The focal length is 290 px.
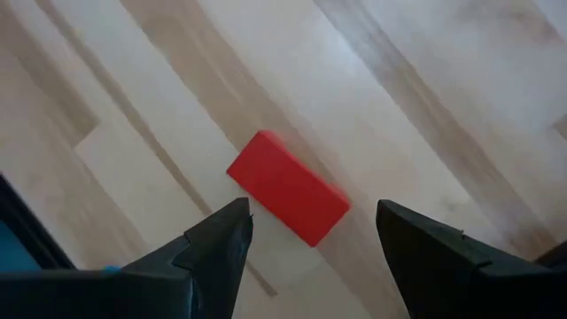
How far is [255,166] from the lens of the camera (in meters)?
0.14

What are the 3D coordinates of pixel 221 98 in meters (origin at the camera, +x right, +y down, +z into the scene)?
(-0.041, -0.037, 0.173)

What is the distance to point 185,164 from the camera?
0.18 meters

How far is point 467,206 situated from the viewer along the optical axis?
0.536 ft

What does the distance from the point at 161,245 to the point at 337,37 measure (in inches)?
6.60

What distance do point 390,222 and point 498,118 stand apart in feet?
0.38

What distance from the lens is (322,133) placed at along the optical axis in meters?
0.17

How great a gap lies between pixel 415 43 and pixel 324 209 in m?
0.10

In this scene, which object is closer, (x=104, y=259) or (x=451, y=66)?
(x=451, y=66)

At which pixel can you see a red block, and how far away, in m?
(288,187), 0.144 m

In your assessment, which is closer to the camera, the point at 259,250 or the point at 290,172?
the point at 290,172

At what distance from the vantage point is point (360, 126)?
0.545 ft

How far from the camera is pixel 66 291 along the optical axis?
0.04 meters

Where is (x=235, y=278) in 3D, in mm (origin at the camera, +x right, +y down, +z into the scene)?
(-16, 36, 87)

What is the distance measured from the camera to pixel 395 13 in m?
0.16

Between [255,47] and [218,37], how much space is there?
0.92 inches

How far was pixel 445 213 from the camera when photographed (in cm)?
16.5
